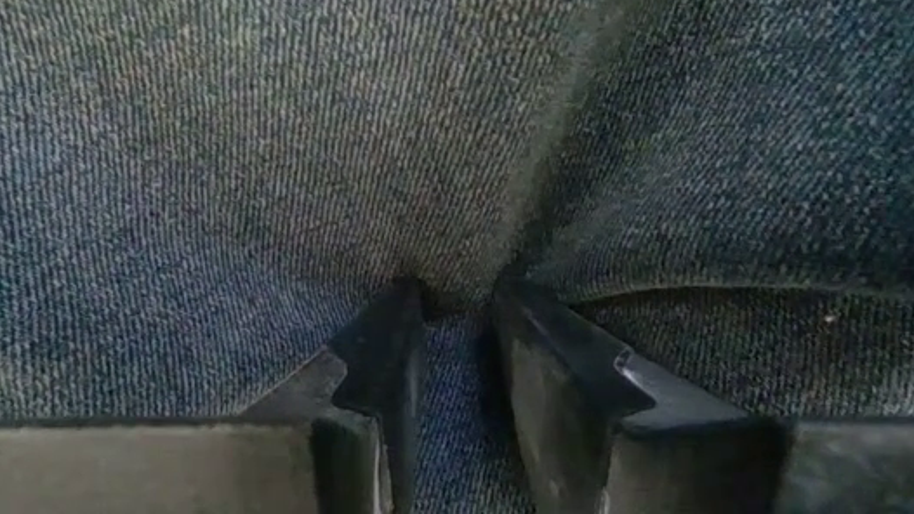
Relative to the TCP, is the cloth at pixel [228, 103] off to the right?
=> No
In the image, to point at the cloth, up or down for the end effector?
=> up
